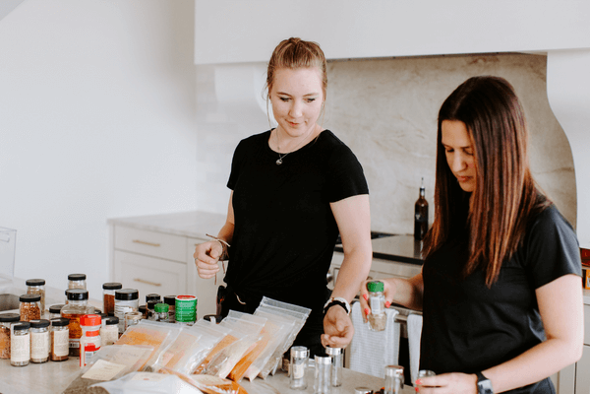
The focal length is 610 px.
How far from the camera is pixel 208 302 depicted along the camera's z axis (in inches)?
134

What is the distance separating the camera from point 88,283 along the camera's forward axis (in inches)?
143

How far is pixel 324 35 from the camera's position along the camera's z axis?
9.29ft

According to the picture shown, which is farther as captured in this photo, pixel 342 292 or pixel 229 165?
pixel 229 165

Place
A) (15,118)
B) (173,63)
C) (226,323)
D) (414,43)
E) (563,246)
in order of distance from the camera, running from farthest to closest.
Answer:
(173,63) → (15,118) → (414,43) → (226,323) → (563,246)

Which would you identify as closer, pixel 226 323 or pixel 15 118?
pixel 226 323

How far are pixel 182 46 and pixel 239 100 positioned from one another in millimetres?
837

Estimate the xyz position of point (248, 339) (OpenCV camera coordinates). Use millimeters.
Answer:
(-104, 317, 1354)

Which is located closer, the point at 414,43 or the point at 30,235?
the point at 414,43

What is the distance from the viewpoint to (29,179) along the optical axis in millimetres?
3285

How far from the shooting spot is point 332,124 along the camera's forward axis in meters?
3.51

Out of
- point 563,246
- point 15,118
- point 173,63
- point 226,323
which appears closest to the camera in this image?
point 563,246

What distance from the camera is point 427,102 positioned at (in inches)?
122

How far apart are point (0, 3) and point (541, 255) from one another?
1.85 meters

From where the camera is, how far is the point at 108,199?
146 inches

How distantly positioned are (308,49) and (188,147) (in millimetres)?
2666

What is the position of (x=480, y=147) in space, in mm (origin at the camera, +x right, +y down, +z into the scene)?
(343, -92, 1122)

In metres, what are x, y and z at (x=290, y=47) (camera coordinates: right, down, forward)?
(-0.01, -0.39, 1.61)

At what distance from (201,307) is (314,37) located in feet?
5.31

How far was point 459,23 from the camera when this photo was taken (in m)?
2.43

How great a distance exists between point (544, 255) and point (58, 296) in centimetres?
168

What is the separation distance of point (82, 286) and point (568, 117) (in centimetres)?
185

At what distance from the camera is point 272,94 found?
165cm
